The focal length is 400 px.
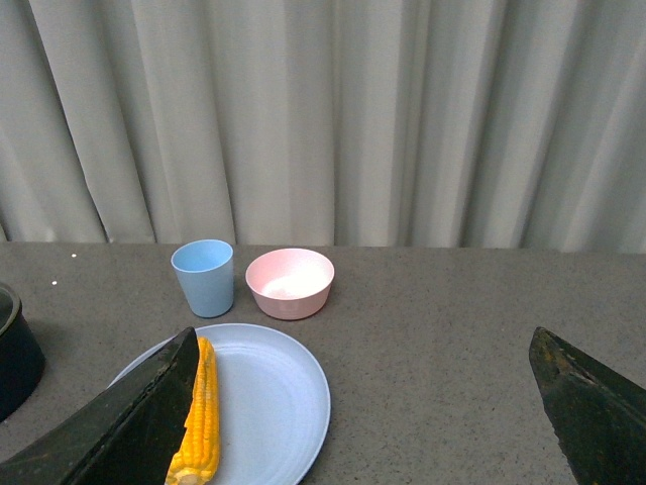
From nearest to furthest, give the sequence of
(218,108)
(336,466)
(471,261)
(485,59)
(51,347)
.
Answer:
1. (336,466)
2. (51,347)
3. (485,59)
4. (218,108)
5. (471,261)

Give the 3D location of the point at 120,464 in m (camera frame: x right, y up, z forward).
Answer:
(-0.034, -0.036, 0.066)

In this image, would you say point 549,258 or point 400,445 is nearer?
point 400,445

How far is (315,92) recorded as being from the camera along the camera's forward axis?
0.572 metres

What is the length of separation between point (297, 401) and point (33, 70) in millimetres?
574

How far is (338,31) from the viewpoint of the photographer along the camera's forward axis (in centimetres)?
55.2

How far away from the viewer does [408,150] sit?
0.637 meters

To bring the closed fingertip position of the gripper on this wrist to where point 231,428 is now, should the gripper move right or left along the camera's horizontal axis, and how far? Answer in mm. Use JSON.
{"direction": "left", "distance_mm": 96}

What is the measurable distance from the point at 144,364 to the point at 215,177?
1.909 ft

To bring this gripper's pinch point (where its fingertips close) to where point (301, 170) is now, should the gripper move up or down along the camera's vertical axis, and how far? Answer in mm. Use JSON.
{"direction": "up", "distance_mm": 141}

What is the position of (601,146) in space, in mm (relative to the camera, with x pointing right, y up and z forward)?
(406, 148, 582)

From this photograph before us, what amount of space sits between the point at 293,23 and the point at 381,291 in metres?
0.378

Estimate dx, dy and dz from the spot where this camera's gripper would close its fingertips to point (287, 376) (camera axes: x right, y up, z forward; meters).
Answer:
(-0.047, -0.117, 0.333)

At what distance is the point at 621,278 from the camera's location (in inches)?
23.75

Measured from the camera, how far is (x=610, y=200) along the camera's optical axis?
24.89 inches

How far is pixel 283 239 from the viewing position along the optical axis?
69.6 cm

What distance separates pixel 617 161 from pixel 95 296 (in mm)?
791

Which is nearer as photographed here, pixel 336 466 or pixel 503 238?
pixel 336 466

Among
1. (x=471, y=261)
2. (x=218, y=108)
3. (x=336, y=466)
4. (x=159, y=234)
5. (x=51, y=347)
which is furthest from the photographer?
(x=159, y=234)

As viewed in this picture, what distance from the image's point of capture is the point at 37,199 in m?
0.658

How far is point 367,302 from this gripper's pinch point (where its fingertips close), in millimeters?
464

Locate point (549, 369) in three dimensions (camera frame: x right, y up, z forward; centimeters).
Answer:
(5.1, -2.7, 9.0)

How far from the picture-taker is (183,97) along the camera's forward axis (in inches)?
22.10

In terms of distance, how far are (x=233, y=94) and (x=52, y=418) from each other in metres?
0.457

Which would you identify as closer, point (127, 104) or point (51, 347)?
point (51, 347)

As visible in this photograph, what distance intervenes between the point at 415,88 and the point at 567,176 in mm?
289

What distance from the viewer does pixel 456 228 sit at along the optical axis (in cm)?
69.0
